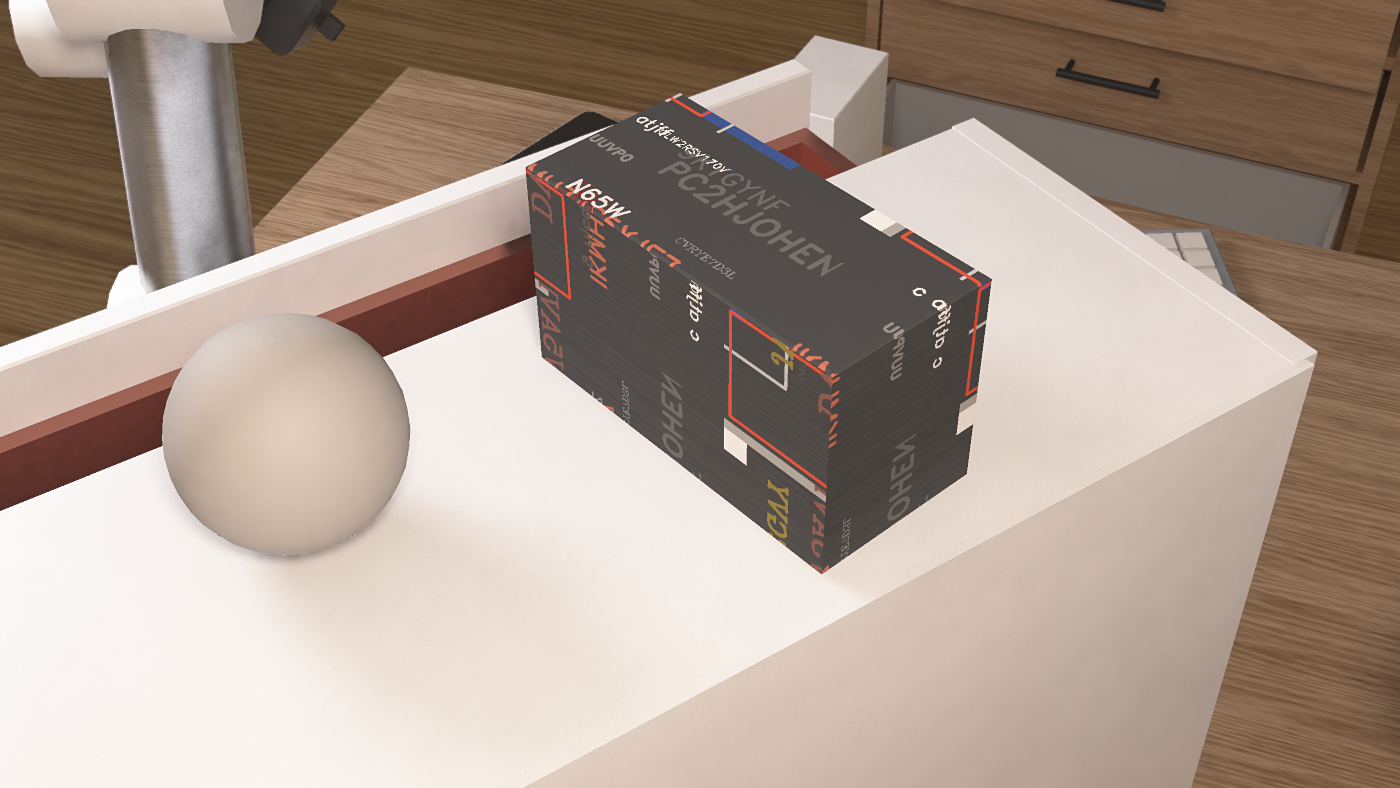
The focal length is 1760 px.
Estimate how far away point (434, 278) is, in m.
0.660
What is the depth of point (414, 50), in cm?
260.5
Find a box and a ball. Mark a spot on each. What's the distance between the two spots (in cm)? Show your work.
Box: pixel (758, 324), depth ~ 45.8 cm
Ball: pixel (286, 434), depth ~ 45.5 cm
Offset across the image ~ 12.5 cm
Depth offset = 45.8 - 45.5 = 0.3 cm
Straight-line distance = sqrt(offset across the image**2 + depth offset**2) = sqrt(12.5**2 + 0.3**2) = 12.5 cm
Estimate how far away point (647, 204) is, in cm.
49.8
